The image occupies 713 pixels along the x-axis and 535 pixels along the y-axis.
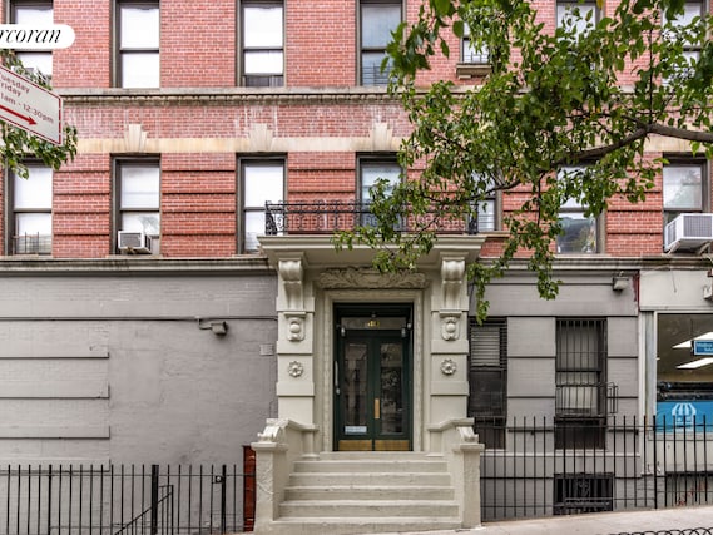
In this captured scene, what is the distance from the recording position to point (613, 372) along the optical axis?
39.9 ft

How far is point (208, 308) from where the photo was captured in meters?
12.1

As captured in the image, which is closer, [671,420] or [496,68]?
[496,68]

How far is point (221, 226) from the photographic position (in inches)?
480

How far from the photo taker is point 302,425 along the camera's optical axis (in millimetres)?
11434

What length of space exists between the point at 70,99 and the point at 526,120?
885 cm

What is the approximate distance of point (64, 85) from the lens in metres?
12.3

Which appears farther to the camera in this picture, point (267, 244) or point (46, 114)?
point (267, 244)

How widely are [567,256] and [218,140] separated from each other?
6.62 m

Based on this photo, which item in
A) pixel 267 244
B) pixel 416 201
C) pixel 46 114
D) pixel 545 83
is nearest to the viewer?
pixel 46 114

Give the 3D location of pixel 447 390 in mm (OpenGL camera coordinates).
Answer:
(1564, -2102, -11668)

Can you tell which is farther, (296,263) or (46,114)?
(296,263)

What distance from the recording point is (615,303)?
12.2 metres

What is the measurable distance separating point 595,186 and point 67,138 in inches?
263

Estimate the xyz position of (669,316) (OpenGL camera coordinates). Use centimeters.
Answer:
(558, -87, -1225)

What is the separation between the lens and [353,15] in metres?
12.5

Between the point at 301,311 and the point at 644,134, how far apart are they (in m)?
6.32

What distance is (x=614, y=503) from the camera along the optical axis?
11826 mm

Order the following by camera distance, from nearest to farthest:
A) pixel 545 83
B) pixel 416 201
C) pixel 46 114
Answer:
pixel 46 114 → pixel 545 83 → pixel 416 201

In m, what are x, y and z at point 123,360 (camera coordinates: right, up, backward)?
(-4.17, -1.66, -12.04)

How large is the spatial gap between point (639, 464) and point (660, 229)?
415 centimetres

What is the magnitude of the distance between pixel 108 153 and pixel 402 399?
22.9 ft

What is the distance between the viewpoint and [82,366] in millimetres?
12014
